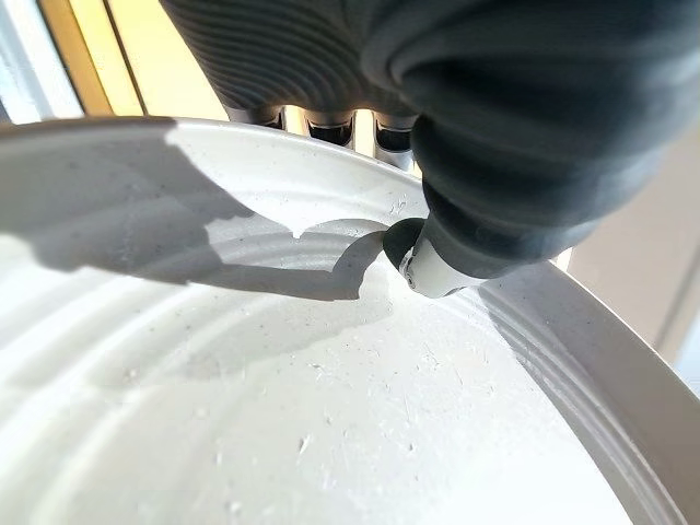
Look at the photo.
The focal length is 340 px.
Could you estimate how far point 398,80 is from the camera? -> 6.1 centimeters
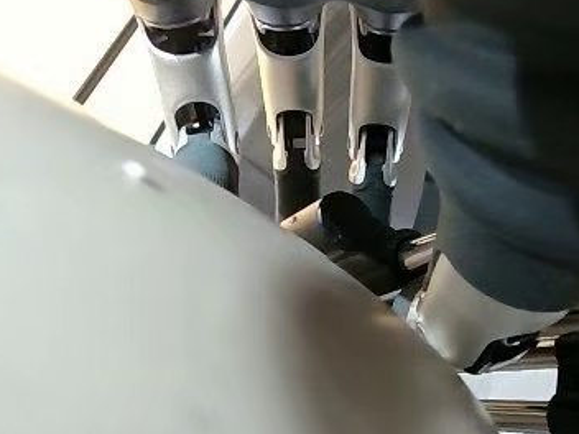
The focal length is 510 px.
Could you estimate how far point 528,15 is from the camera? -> 5.2 centimeters
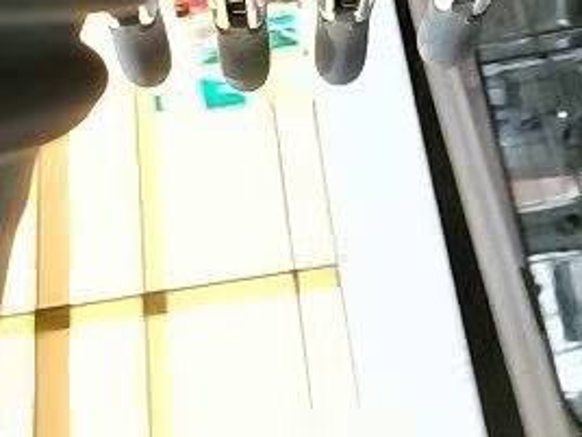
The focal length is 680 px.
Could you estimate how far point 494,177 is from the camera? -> 35.1 centimeters
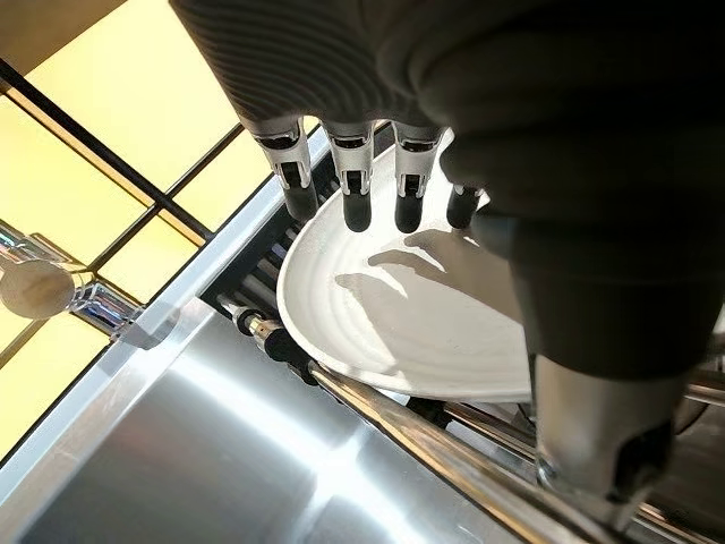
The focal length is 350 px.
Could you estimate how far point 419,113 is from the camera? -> 9.5 centimeters
